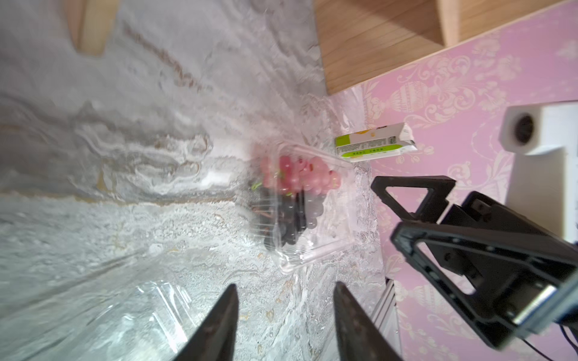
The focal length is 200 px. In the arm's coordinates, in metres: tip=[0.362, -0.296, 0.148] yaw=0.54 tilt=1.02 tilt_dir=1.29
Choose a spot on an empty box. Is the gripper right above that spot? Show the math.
Empty box: at (150, 300)
Spot straight below the gripper: (170, 253)
Error right in the image ~ -0.014 m
Error up in the image ~ -0.033 m
Image right, in the arm's axes = (cos(yaw), sin(yaw)) = (cos(0.54), sin(0.54)) = (0.858, 0.514)
Image up, in the arm's axes = (-sin(yaw), cos(yaw)) = (-0.514, 0.858)
Move = error right * image right + error up * image up = -0.014 * (0.858, 0.514) + (-0.033) * (-0.514, 0.858) = (0.005, -0.036) m
Target = tip + move = (0.362, -0.296) + (0.005, -0.036) = (0.367, -0.332) m
Distance to move = sqrt(0.005**2 + (-0.036)**2) = 0.036 m
Lined up (within 0.02 m)? 0.036 >= 0.02, so no
